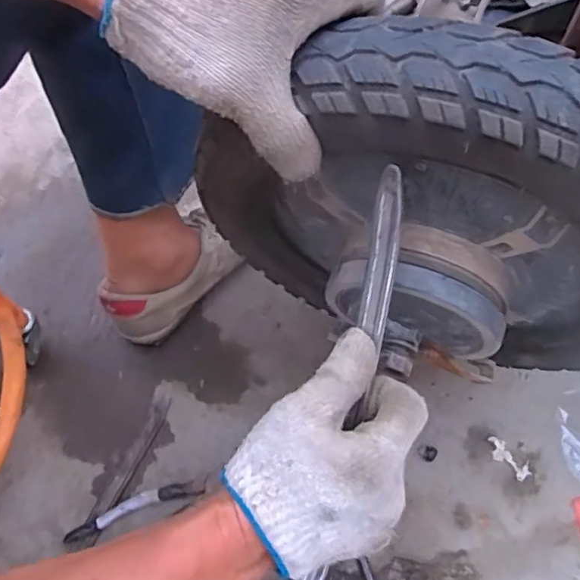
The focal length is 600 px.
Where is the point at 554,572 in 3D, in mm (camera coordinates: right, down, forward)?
(247, 263, 544)

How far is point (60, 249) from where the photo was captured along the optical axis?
717 mm

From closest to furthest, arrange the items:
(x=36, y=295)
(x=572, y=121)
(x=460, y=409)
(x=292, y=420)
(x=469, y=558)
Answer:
(x=572, y=121) → (x=292, y=420) → (x=469, y=558) → (x=460, y=409) → (x=36, y=295)

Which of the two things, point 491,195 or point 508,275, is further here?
point 508,275

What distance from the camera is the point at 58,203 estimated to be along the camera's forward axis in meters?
0.750

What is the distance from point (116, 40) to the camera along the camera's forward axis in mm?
286

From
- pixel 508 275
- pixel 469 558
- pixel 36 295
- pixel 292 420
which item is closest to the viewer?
pixel 292 420

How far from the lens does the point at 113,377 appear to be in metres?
0.644

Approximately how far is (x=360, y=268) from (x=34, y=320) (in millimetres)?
409

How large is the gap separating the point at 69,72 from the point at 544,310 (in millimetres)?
400

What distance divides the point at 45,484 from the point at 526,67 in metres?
0.562

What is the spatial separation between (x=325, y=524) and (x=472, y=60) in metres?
0.241

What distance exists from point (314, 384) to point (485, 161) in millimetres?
149

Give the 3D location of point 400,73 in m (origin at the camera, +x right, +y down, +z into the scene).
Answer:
(0.051, -0.098, 0.277)

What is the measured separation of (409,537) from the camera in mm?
562

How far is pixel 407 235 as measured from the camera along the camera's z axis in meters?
0.373

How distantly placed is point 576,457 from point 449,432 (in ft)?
0.409

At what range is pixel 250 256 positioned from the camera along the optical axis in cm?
50.0

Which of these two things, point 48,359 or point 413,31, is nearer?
point 413,31

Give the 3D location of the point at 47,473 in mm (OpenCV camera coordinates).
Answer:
(-242, 184, 604)

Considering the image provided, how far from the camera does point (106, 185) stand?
21.35 inches

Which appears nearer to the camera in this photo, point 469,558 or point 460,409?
point 469,558

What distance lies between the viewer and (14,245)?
0.710 meters
